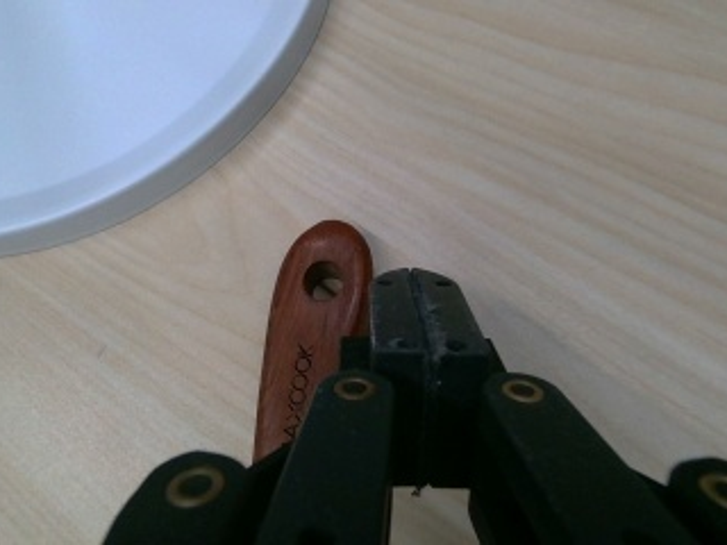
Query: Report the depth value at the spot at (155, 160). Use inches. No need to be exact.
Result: The camera sees the spot at (155, 160) at a depth of 5 in.
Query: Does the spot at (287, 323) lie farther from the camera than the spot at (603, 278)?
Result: no
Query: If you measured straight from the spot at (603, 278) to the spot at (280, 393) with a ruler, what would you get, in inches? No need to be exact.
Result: The distance separating the spot at (603, 278) and the spot at (280, 393) is roughly 3 in.
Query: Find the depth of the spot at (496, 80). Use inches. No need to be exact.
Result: The spot at (496, 80) sits 6 in from the camera.
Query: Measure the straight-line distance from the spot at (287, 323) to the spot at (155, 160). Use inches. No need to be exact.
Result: As the crow flies, the spot at (287, 323) to the spot at (155, 160) is 3 in.
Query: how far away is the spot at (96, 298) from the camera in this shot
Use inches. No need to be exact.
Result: Seen from the camera, the spot at (96, 298) lies at a depth of 5 in.
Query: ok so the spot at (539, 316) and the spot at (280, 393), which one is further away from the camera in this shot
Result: Between the spot at (539, 316) and the spot at (280, 393), the one lying at greater depth is the spot at (539, 316).
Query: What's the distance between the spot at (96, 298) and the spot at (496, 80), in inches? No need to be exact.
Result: A straight line from the spot at (96, 298) to the spot at (496, 80) would be 5 in long.
